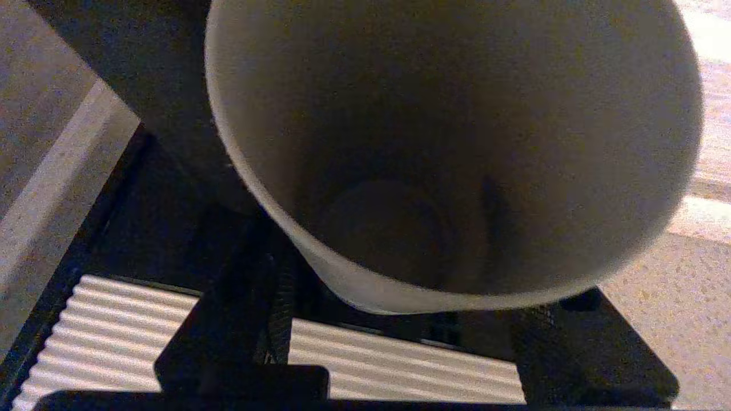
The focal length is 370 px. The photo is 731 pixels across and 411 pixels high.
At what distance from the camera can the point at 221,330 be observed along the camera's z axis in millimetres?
62

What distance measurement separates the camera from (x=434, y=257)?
127 millimetres

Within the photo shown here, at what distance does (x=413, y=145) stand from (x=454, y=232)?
3.2cm

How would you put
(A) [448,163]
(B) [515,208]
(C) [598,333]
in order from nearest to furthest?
(C) [598,333]
(B) [515,208]
(A) [448,163]

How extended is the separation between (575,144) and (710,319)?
241 millimetres

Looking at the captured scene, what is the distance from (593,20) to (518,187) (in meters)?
0.035

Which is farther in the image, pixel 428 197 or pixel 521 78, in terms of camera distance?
pixel 428 197

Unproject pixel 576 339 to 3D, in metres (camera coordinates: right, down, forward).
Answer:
(0.035, 0.022, 0.062)

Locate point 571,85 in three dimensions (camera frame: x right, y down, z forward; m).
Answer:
(0.036, -0.022, 0.066)

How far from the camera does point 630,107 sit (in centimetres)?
5.5

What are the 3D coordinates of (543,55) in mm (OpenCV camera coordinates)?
(32, -28, 68)

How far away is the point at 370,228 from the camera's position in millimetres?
129

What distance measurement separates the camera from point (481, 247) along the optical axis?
0.336 feet

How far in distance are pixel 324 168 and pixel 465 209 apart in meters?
0.044

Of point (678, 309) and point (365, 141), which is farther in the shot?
point (678, 309)

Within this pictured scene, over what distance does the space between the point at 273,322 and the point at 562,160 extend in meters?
0.063

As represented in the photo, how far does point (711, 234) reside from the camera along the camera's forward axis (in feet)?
0.777

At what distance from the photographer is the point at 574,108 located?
0.066 metres

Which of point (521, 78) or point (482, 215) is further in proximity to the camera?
point (482, 215)

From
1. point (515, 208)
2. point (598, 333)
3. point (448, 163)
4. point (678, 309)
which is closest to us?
point (598, 333)

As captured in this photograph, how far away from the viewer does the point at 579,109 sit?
0.065 metres

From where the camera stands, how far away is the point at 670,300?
225 mm
